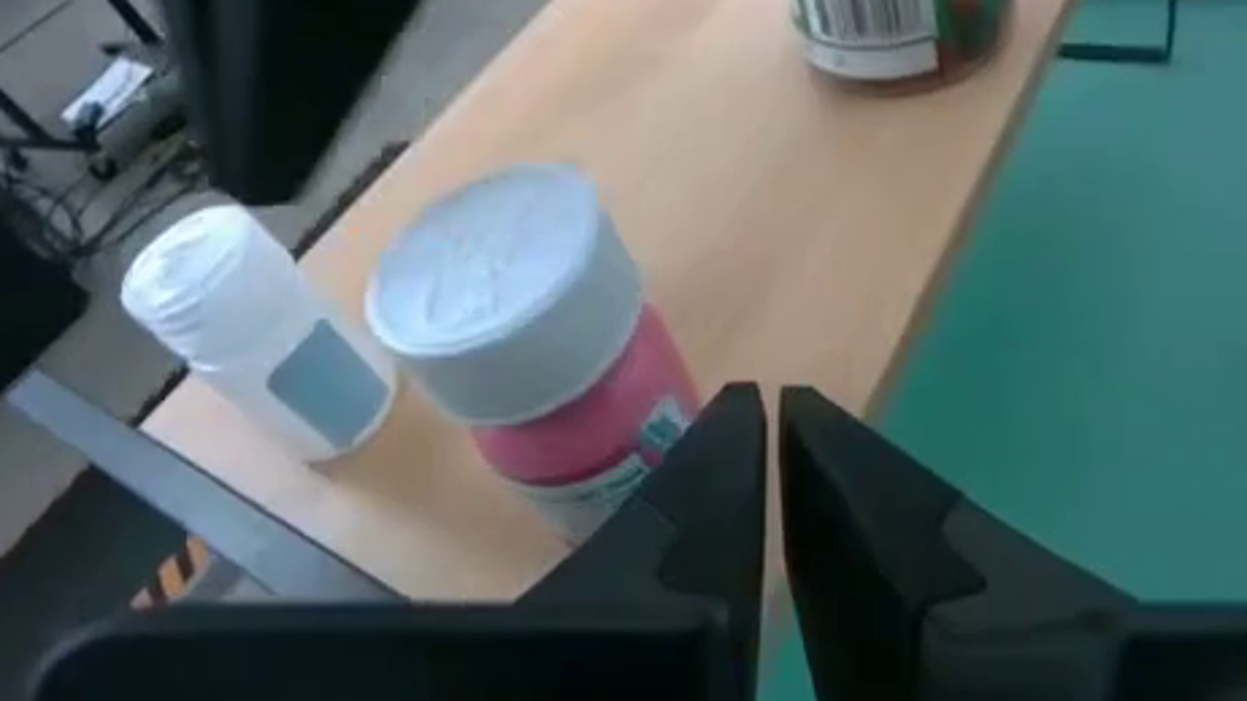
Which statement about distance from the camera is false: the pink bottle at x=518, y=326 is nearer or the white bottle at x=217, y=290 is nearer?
The white bottle is nearer.
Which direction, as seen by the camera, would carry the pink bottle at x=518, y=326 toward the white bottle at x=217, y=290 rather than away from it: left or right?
Left.
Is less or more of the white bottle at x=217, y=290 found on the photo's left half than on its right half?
More.
